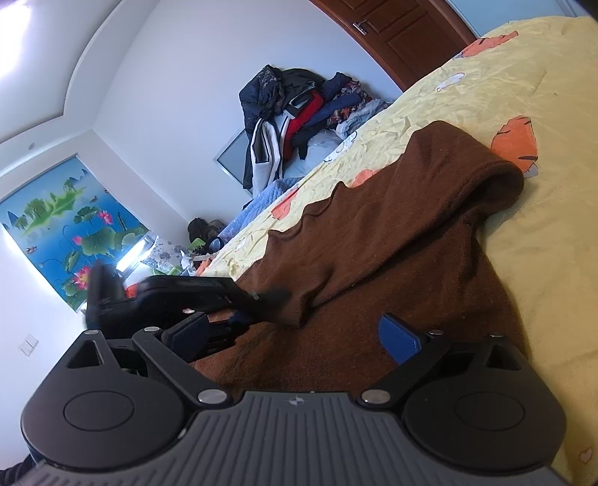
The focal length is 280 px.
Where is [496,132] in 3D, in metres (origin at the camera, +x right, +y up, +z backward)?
(0.169, 0.099, -0.173)

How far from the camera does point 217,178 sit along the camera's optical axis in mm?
2744

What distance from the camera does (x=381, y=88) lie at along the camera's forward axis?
6.386 ft

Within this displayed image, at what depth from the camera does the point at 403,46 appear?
167.1 centimetres

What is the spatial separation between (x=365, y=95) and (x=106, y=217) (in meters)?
2.629

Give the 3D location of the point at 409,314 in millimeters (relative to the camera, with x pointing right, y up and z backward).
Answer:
(62, -34, -139)

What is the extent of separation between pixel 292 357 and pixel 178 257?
2.579 metres

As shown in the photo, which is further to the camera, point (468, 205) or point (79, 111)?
point (79, 111)

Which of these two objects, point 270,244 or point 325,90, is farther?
point 325,90

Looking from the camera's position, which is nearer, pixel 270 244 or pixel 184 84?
pixel 270 244

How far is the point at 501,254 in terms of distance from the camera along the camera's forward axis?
4.48 inches

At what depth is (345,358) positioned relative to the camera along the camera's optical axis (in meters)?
0.154

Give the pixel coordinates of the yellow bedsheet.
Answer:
[523, 75]

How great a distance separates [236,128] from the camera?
2.381 meters

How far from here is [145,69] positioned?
2140 mm

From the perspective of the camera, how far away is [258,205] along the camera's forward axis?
1.051 metres

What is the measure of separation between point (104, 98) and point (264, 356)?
3.685 metres

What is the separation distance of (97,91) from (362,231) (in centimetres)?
355.3
